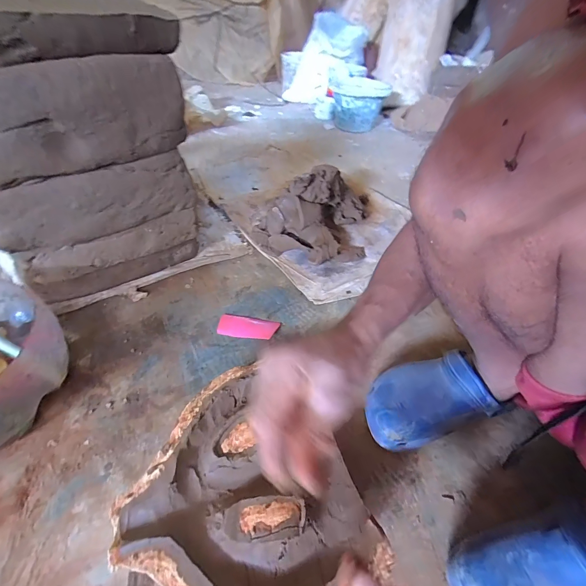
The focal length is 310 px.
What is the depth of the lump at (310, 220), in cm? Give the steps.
Opposite edges: (255, 214), (369, 214)
Real size ≈ 26.9 cm
Size in pixels = 369 - 255 = 114 px
Distance = focal length * real size / size in pixels = 310 * 26.9 / 114 = 73.1 cm
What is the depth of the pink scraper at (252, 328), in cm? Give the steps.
Opposite edges: (218, 323), (277, 331)
Real size ≈ 11.1 cm
Size in pixels = sqrt((277 - 218)^2 + (331 - 323)^2) = 60 px
Distance = focal length * real size / size in pixels = 310 * 11.1 / 60 = 57.4 cm
